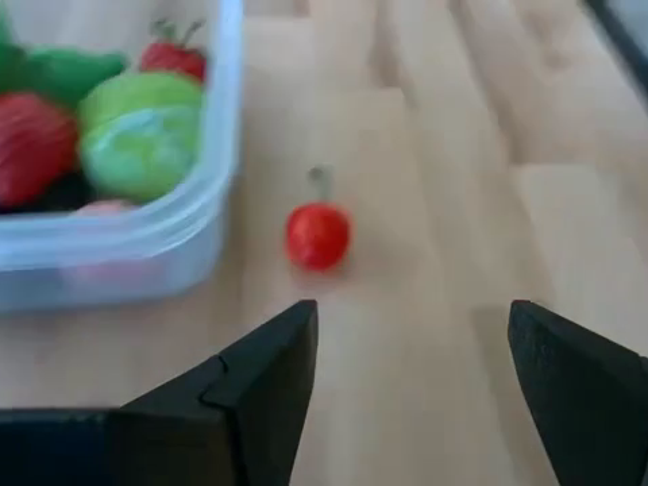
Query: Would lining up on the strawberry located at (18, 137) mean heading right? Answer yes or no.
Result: No
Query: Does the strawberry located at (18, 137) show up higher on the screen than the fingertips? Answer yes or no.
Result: Yes
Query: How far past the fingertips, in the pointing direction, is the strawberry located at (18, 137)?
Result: ~4.9 cm
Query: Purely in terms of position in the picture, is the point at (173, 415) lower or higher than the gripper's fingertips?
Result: Lower
